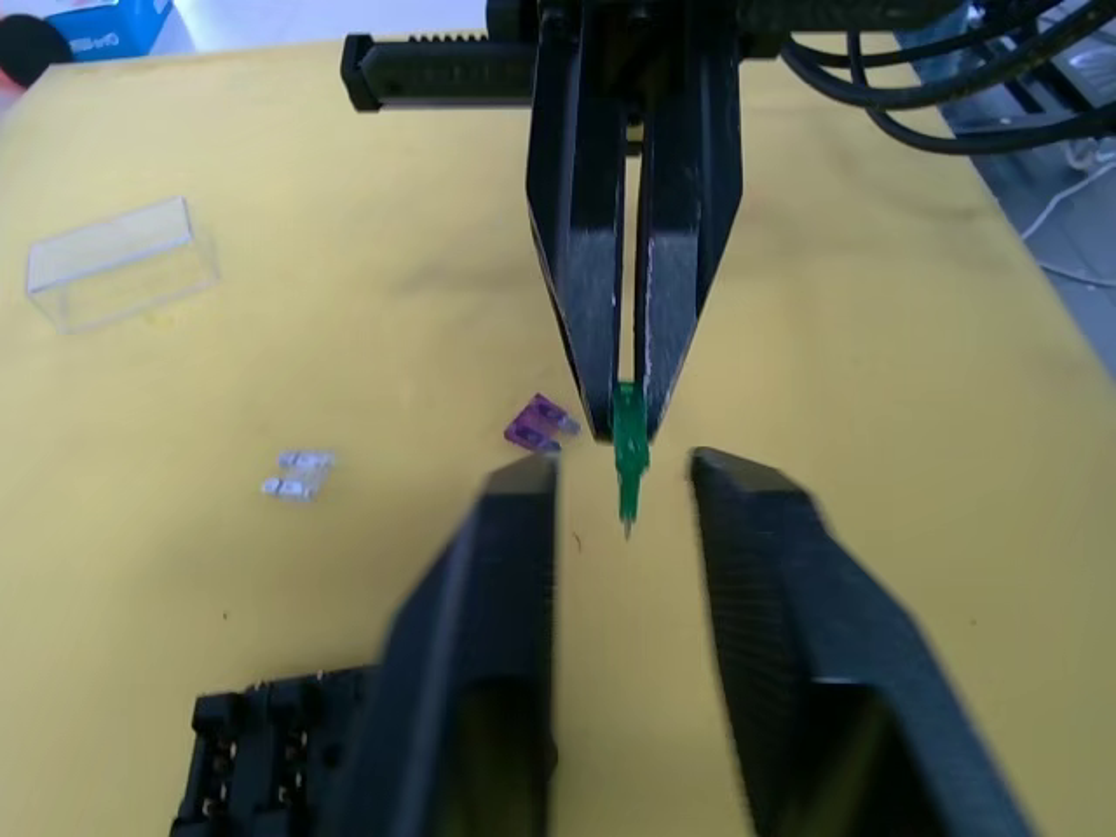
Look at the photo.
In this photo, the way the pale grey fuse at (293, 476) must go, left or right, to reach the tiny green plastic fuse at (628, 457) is right.
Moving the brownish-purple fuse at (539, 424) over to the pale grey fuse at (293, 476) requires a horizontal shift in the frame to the left.
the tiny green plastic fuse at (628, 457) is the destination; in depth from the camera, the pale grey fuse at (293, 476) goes closer
